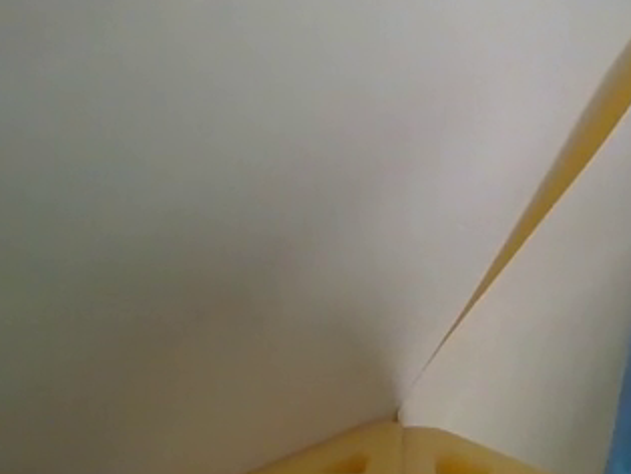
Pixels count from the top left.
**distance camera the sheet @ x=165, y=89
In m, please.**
About 0.056 m.

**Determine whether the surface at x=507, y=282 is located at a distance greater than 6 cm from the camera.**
yes

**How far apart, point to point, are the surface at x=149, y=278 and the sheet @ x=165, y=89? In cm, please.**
My estimate is 1.5 cm.

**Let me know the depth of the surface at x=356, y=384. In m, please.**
Somewhere near 0.086 m.

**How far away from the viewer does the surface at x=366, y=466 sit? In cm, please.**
I'd say 8.1 cm.

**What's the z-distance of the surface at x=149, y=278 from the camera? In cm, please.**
6.3 cm or so.

